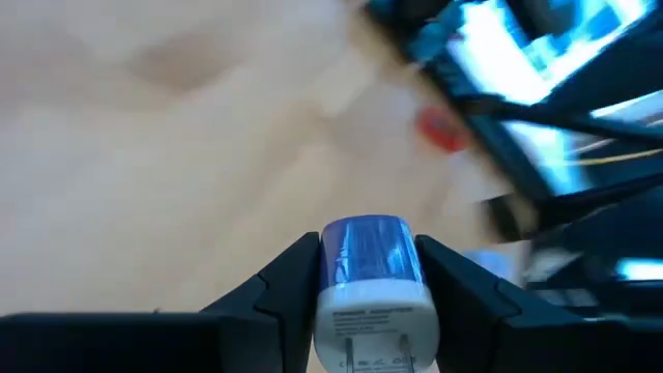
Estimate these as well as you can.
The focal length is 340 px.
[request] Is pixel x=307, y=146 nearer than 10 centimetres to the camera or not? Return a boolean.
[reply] false
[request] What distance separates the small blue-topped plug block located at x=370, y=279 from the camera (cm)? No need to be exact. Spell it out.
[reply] eight centimetres
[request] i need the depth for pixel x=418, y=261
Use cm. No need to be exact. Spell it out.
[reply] nine centimetres
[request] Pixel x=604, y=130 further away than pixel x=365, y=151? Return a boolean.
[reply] true
